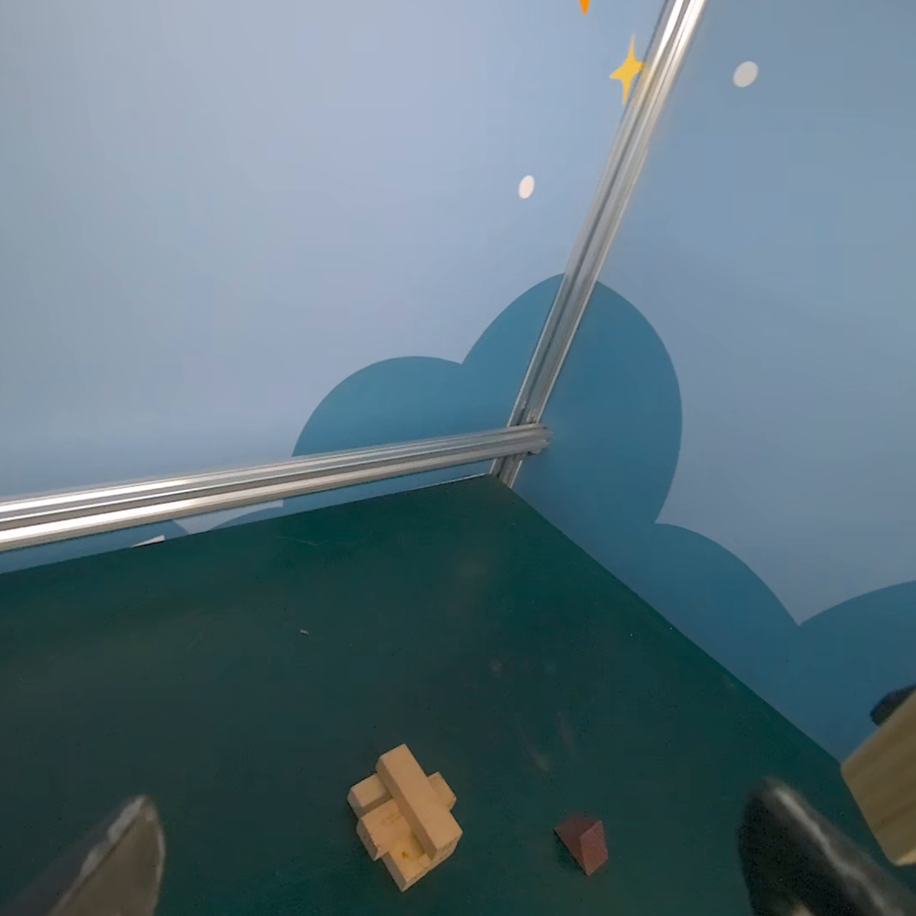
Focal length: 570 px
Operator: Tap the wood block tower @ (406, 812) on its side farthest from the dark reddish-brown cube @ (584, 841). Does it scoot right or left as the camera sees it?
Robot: right
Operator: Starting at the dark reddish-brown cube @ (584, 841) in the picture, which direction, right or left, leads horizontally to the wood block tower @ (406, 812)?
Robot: left
